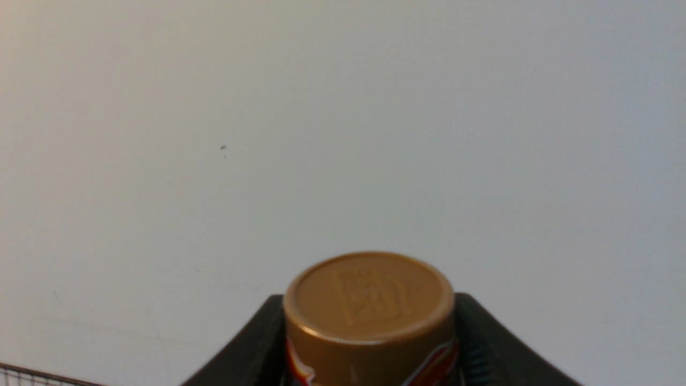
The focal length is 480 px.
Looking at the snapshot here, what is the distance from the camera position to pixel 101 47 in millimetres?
414

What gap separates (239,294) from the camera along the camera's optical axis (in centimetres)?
46.9

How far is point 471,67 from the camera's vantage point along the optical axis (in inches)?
13.45

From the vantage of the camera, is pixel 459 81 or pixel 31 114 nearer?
pixel 459 81

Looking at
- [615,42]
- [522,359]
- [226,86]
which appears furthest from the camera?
[226,86]

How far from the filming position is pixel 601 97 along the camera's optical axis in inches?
12.79

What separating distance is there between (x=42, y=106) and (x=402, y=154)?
1.101ft

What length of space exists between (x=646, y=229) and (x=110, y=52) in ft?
1.450

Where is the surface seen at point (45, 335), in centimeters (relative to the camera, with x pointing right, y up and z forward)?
(-33.4, -15.6, 54.9)

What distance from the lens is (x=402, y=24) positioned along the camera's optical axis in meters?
0.344

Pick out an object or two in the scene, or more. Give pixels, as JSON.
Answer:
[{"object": "rack", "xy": [32, 376]}]

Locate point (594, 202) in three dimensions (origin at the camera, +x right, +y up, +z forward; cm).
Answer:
(18.1, -0.4, 35.1)

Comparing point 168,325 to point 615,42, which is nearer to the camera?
point 615,42

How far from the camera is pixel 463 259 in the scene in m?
0.394

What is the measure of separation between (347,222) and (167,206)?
17.3cm

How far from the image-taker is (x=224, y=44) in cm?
38.5

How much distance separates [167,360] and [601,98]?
0.469m

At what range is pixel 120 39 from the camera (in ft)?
1.332
